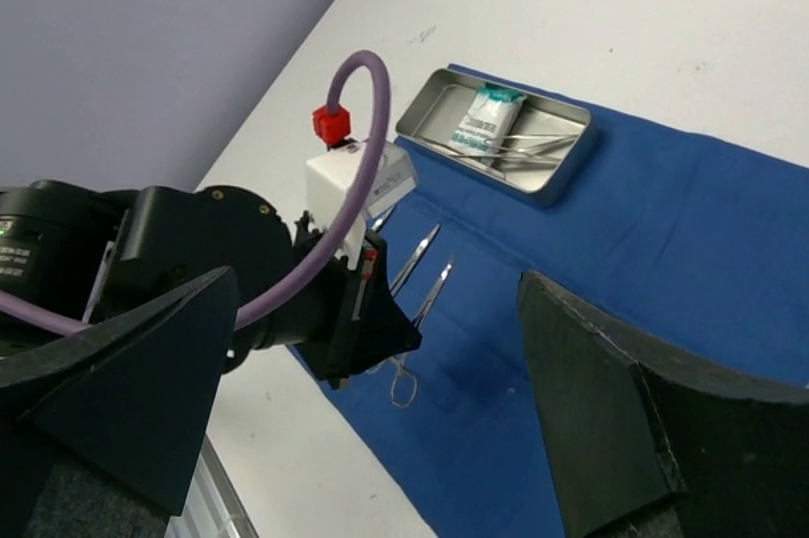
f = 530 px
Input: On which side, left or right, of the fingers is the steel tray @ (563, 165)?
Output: right
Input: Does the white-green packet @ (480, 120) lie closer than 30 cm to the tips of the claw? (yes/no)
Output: no
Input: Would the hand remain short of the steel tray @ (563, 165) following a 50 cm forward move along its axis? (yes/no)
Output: no
